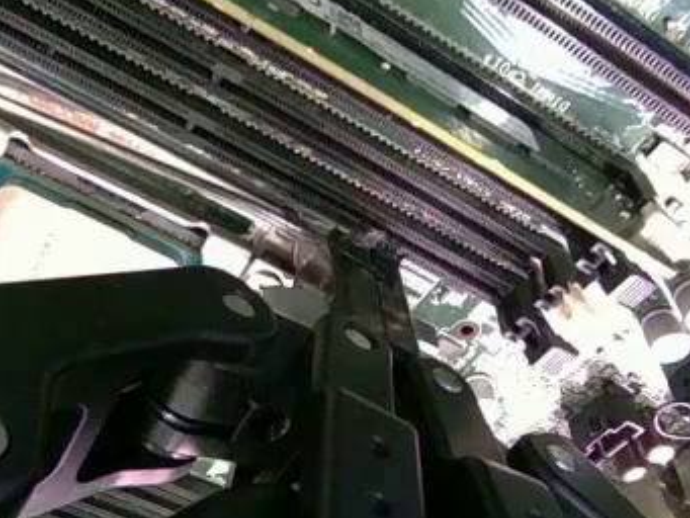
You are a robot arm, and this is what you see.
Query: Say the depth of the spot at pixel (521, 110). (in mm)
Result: 137
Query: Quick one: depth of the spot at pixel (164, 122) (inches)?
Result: 5.6
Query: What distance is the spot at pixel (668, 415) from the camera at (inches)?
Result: 7.3
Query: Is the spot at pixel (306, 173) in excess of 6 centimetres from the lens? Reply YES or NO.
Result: YES
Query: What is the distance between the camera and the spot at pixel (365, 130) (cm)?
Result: 14.7
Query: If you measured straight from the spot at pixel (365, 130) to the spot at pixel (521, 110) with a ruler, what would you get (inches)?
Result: 1.1
